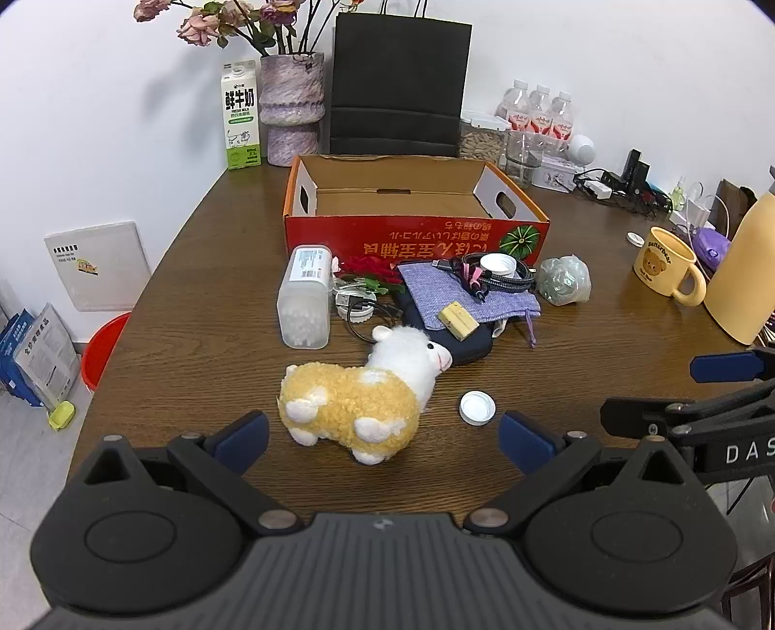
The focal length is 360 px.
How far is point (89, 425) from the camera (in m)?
0.244
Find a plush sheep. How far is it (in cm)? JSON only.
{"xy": [369, 407], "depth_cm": 23.0}
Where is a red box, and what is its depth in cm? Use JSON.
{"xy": [343, 191], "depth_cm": 58.6}
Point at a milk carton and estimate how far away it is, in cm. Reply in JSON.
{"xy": [238, 82], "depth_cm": 55.0}
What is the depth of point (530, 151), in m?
0.679
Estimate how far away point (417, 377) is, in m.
0.263
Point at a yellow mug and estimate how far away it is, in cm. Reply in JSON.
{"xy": [663, 261], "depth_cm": 43.3}
